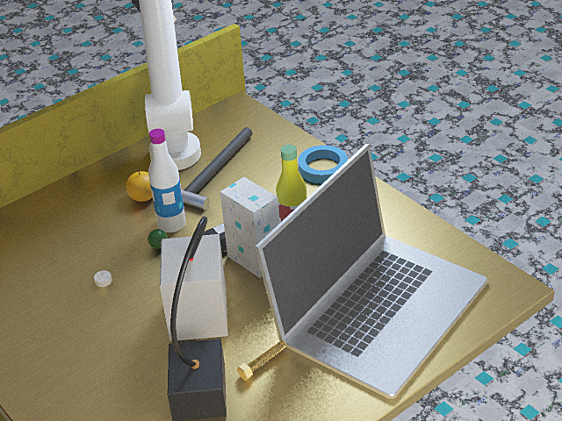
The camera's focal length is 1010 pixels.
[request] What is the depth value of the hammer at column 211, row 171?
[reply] 7.3 feet
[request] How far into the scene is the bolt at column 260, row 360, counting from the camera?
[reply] 5.9 feet
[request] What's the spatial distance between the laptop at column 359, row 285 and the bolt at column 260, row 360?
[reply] 0.9 feet
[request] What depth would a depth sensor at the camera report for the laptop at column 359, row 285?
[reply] 6.3 feet
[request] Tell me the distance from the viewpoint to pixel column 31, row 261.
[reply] 6.7 feet
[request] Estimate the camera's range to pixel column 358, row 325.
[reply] 6.1 feet
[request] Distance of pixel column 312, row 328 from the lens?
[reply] 6.1 feet
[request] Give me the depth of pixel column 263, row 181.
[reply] 7.3 feet
